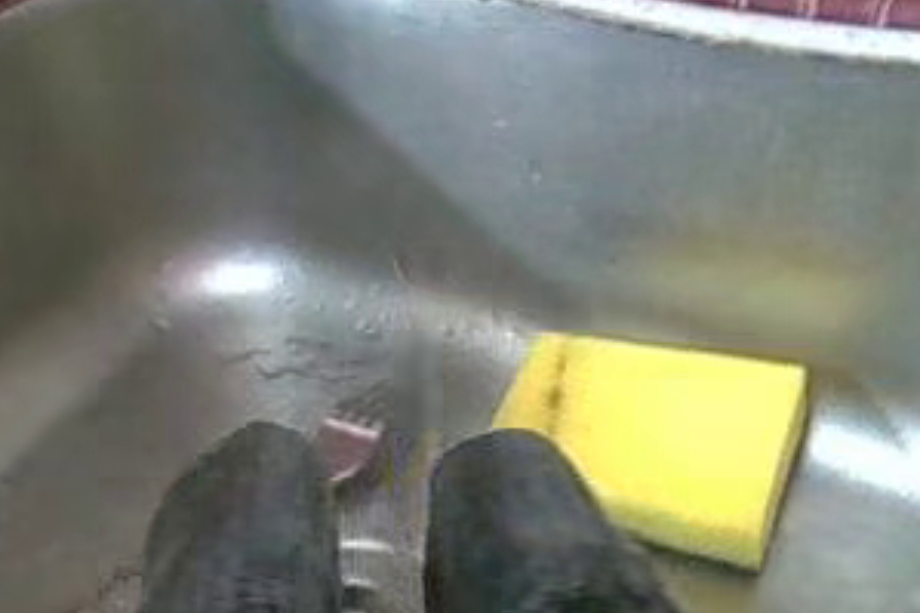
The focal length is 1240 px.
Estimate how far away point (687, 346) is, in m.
0.420
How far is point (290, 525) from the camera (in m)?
0.082
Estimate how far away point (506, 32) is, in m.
0.389
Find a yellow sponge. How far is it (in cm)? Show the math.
Pixel: (681, 442)
Opposite edges: (508, 394), (790, 472)
Apparent size = sqrt((790 - 508)^2 + (472 - 394)^2) = 293 px
True size: about 9.4 cm
Depth = focal length * true size / apparent size = 1240 * 9.4 / 293 = 39.8 cm
